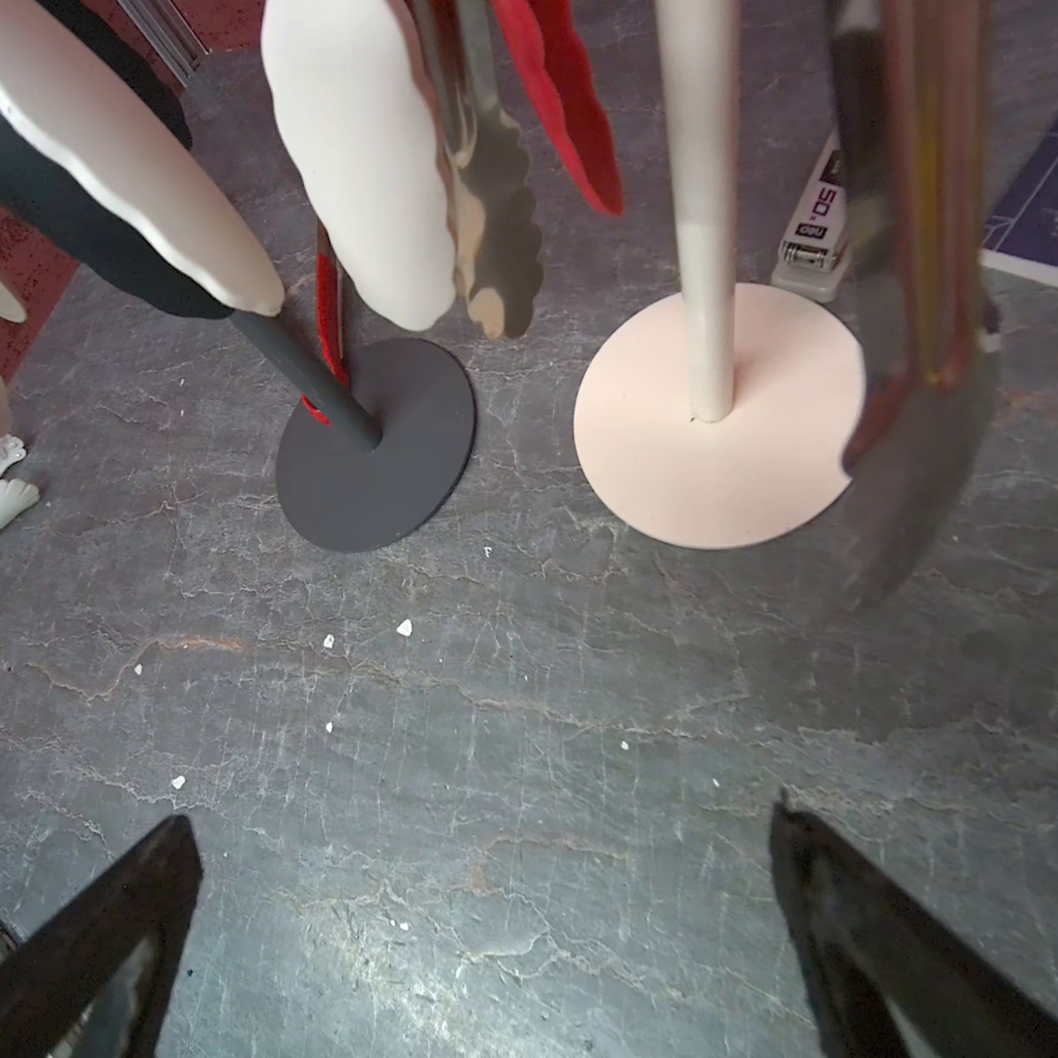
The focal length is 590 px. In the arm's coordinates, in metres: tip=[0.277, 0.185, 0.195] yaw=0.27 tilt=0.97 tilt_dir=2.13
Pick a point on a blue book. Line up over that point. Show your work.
Blue book: at (1050, 222)
Where the gripper would land: (645, 839)
Gap right in the picture ≈ 0.206 m
Gap up in the picture ≈ 0.235 m
Picture right, in the arm's axes = (cos(yaw), sin(yaw)) = (cos(0.27), sin(0.27)) = (0.964, 0.267)
Picture up, in the arm's axes = (-sin(yaw), cos(yaw)) = (-0.267, 0.964)
Move = gap right * picture right + gap up * picture up = 0.206 * (0.964, 0.267) + 0.235 * (-0.267, 0.964) = (0.136, 0.282) m
Goal = tip + move = (0.277, 0.185) + (0.136, 0.282) = (0.413, 0.467) m
Distance to move = sqrt(0.136^2 + 0.282^2) = 0.313 m
Already lined up (within 0.02 m)? 0.313 >= 0.02, so no
